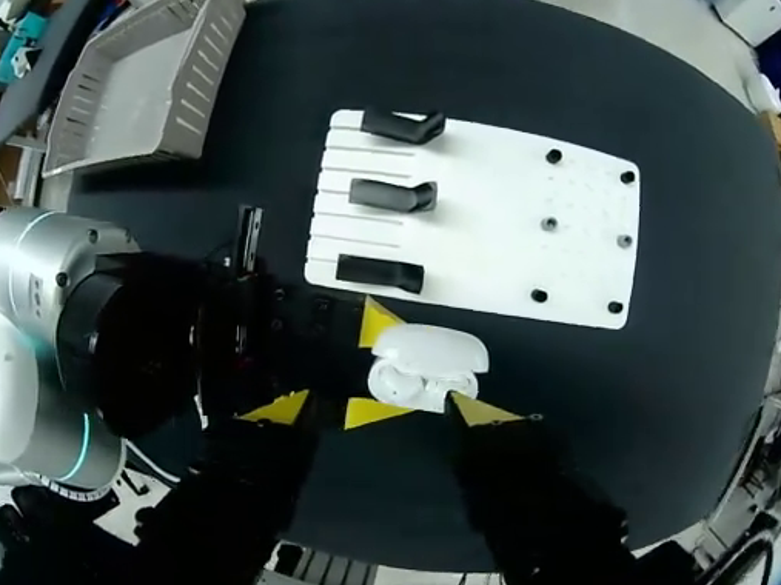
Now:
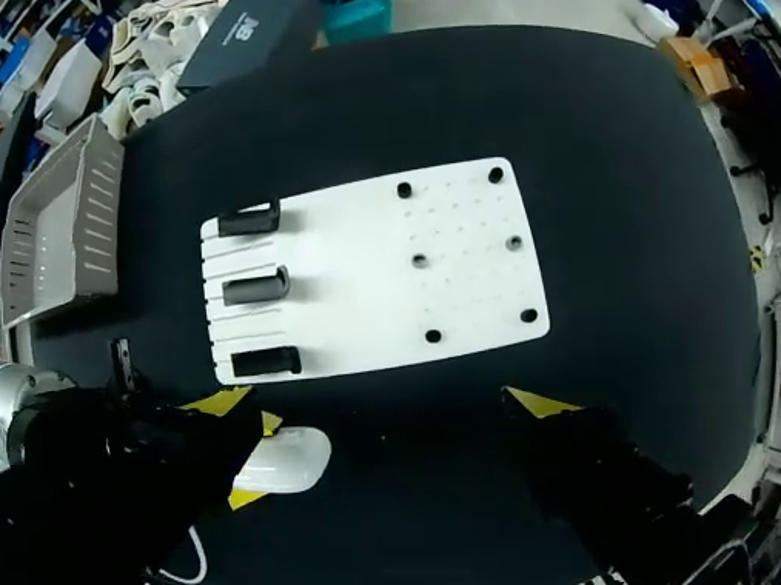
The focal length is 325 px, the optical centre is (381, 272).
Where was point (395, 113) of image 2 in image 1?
[556, 82]
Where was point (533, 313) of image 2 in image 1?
[619, 307]
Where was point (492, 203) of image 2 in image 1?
[617, 200]
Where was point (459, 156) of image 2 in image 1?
[602, 147]
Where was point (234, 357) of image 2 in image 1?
[342, 259]
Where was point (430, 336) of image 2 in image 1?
[537, 295]
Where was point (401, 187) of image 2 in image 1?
[553, 152]
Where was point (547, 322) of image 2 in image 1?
[625, 319]
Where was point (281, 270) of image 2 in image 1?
[429, 184]
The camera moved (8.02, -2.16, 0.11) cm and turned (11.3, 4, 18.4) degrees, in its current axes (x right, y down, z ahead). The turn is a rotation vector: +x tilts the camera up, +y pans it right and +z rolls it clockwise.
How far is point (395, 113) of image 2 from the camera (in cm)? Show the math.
In image 1: (556, 82)
Lens distortion: too large to triangulate
Estimated depth ~ 28.8 cm
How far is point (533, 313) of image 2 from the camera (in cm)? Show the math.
In image 1: (619, 307)
Lens distortion: too large to triangulate
Estimated depth ~ 23.8 cm
